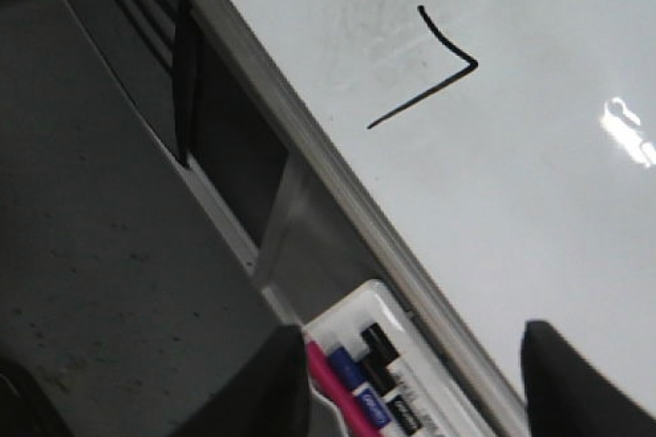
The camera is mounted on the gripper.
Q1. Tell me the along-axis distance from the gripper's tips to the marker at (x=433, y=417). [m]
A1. 0.287 m.

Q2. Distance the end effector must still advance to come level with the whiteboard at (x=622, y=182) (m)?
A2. 0.186 m.

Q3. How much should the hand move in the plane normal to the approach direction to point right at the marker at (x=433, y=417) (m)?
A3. Right by 0.012 m; down by 0.249 m.

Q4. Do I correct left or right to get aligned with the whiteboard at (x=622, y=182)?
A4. Right.

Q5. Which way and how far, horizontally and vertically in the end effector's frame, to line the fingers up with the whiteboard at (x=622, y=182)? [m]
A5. Right by 0.095 m; down by 0.032 m.

